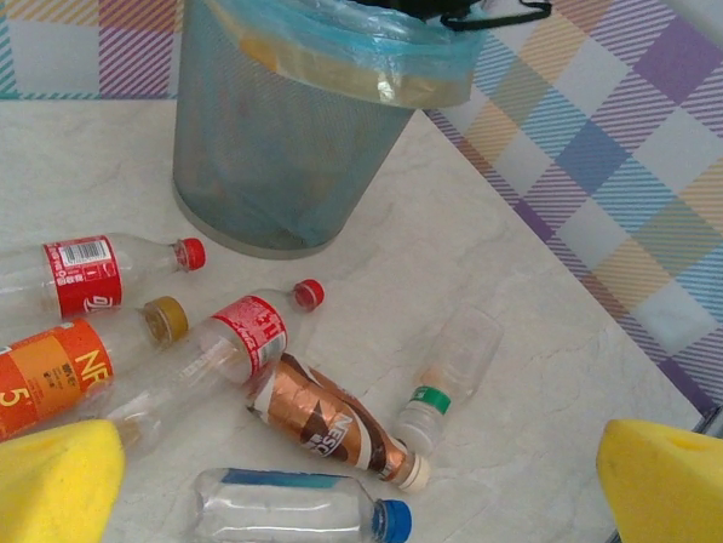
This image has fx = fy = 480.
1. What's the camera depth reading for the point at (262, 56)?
329mm
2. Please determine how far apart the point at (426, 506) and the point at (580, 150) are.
617mm
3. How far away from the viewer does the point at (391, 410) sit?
464mm
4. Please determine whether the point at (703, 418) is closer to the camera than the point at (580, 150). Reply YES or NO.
YES
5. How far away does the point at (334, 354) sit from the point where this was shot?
479mm
